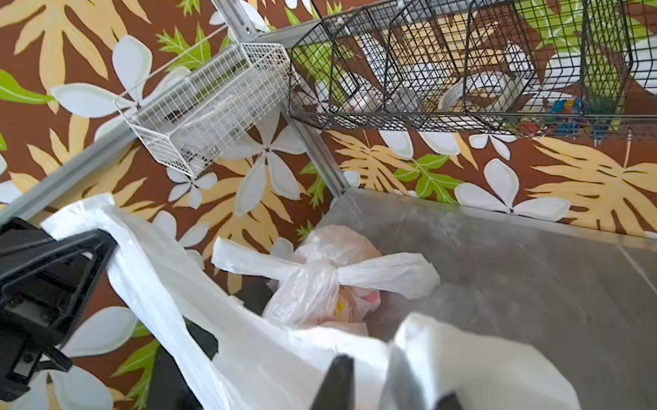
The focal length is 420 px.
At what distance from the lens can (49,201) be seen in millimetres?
724

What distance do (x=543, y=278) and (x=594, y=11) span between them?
35.7cm

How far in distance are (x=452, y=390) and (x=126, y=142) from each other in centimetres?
80.2

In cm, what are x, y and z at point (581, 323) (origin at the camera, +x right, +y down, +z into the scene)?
(32.8, 14.0, 52.9)

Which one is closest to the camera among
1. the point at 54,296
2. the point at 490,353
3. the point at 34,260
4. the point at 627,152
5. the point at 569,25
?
the point at 490,353

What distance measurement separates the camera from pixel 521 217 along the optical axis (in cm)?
70.8

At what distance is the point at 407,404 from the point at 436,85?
0.597 meters

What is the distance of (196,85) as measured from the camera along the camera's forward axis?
0.831 meters

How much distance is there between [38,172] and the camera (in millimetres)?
727

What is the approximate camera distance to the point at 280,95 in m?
0.784

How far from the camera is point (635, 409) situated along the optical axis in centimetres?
44.3

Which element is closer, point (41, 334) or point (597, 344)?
point (41, 334)

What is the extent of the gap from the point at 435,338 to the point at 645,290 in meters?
0.570

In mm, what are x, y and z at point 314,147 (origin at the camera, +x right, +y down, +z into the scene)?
(-27, -137, 1027)

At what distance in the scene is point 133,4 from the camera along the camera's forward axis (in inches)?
29.99

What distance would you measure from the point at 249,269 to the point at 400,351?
605 mm

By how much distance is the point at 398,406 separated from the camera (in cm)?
9.1

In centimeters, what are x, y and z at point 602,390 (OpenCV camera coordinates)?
(31.1, 19.3, 47.2)

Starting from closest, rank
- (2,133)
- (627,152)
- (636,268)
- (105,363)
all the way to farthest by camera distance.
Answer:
(627,152) → (636,268) → (2,133) → (105,363)

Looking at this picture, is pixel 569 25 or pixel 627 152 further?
pixel 627 152

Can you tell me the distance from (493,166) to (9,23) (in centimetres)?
78.9

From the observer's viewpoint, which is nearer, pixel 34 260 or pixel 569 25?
pixel 34 260

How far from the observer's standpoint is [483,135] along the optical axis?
65.2 cm
